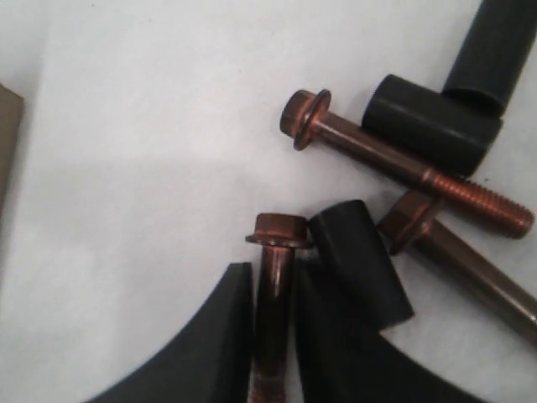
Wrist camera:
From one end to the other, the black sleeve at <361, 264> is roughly 0.031 m.
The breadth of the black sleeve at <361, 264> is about 0.014 m.
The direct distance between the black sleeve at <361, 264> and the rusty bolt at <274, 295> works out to 0.024 m.
